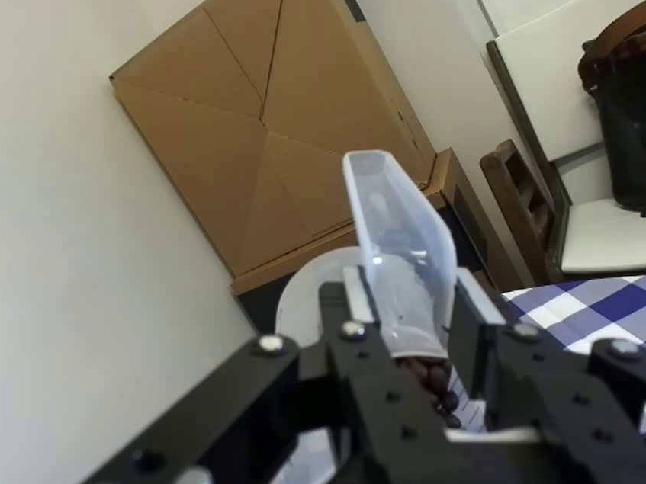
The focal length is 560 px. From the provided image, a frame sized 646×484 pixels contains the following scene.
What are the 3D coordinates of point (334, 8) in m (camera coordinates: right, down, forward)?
(0.021, -0.452, 1.085)

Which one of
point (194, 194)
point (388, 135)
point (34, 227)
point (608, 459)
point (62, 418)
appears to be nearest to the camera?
point (608, 459)

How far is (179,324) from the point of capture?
1126 millimetres

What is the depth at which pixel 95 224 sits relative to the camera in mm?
1029

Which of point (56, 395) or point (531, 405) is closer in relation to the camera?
point (531, 405)

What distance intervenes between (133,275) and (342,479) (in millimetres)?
1040

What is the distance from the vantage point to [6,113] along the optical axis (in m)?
0.948

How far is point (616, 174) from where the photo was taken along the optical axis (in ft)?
3.801

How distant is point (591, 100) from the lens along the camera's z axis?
1280 mm

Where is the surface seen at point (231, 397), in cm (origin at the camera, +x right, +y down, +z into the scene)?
(-1.7, 2.9, 10.4)

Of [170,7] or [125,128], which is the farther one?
[170,7]

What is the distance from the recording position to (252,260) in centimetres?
131.5

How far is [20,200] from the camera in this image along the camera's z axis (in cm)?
90.3

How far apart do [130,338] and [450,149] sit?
2.779 ft

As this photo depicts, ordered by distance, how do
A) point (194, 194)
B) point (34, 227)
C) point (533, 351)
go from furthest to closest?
point (194, 194) → point (34, 227) → point (533, 351)

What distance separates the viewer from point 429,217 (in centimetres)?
18.3

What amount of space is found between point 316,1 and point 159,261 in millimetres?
609

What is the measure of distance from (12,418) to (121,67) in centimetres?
78.2

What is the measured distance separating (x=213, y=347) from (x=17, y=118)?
583mm

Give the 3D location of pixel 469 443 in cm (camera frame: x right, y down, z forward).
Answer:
(2.5, 3.5, 9.7)

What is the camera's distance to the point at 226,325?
49.75 inches

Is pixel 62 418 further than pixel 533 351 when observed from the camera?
Yes

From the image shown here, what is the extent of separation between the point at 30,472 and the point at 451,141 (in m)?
1.129
